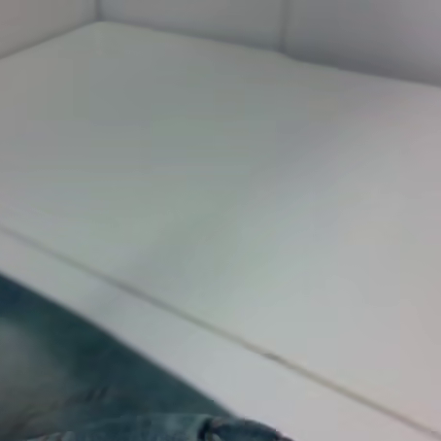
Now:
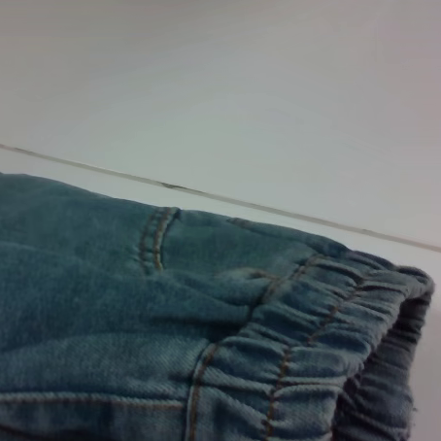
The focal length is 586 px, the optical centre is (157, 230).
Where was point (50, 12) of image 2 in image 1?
[194, 130]
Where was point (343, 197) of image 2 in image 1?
[432, 394]
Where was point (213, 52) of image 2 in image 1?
[335, 194]
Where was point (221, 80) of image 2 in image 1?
[339, 231]
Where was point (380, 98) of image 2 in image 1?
out of view
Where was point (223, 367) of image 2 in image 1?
out of view
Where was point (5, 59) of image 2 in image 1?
[153, 190]
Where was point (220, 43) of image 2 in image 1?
[343, 181]
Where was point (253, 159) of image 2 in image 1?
[356, 336]
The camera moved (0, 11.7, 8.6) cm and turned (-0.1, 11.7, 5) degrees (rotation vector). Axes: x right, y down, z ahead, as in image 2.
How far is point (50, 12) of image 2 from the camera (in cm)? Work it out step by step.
Match in image 1: (194, 130)
Lens distortion: small
Without the rotation = (194, 130) rotated by (0.1, -11.7, -5) degrees = (65, 130)
Shift in y = 130 - 12 = 118 px
Pixels from centre = 130 - 230 = -100 px
Depth = (focal length × move down - pixels from centre × move ahead) / shift = (586 × 11.7 - (-100) × 8.6) / 118 = (6856.2 - (-860)) / 118 = 7716.2 / 118 = 65.4 cm
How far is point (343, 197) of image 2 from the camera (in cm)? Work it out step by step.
Match in image 1: (432, 394)
Lens distortion: small
Without the rotation = (432, 394) rotated by (0.1, -11.7, -5) degrees = (309, 363)
Shift in y = 363 - 197 = 166 px
Pixels from centre = 363 - 230 = 133 px
Depth = (focal length × move down - pixels from centre × move ahead) / shift = (586 × 11.7 - 133 × 8.6) / 166 = (6856.2 - 1143.8) / 166 = 5712.4 / 166 = 34.4 cm
